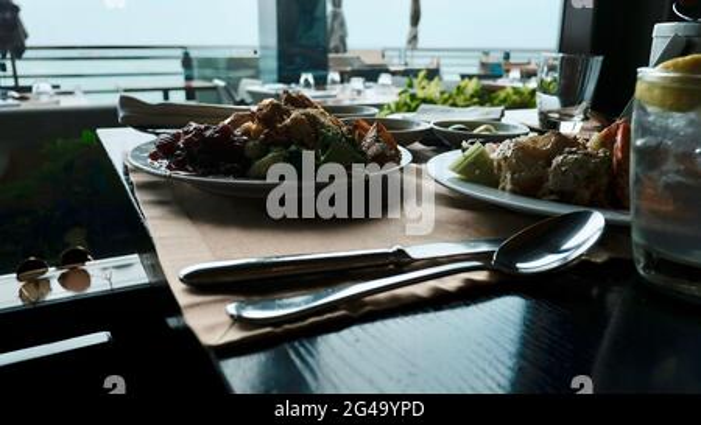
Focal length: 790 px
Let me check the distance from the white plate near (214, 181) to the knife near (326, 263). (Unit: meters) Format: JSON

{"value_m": 0.16}

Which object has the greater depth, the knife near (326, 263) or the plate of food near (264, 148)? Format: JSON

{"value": "plate of food"}

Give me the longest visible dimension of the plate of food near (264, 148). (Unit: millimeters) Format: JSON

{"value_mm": 223}

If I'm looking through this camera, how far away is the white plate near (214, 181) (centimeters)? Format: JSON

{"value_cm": 60}

